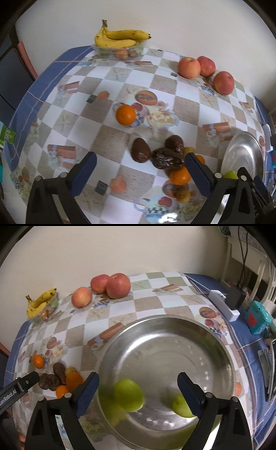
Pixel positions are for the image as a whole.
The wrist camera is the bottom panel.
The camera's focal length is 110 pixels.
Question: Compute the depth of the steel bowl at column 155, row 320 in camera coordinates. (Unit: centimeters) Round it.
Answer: 19 cm

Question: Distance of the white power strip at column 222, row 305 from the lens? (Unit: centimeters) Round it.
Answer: 22 cm

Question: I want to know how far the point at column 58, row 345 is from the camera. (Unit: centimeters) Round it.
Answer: 23 cm

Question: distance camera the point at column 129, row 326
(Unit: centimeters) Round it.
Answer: 19 cm

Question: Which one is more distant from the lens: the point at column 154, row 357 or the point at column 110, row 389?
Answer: The point at column 154, row 357

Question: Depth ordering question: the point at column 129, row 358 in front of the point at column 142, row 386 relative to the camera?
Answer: No

